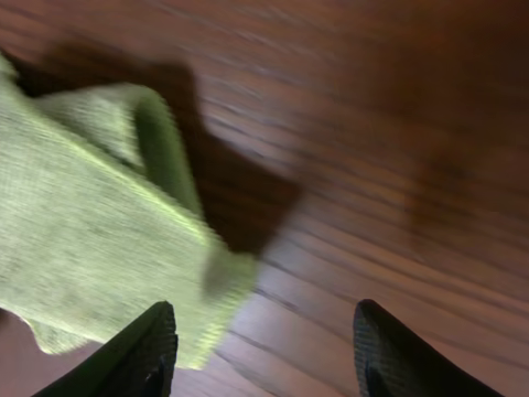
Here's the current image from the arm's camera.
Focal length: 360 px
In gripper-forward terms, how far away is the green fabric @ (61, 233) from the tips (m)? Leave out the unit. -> 0.032
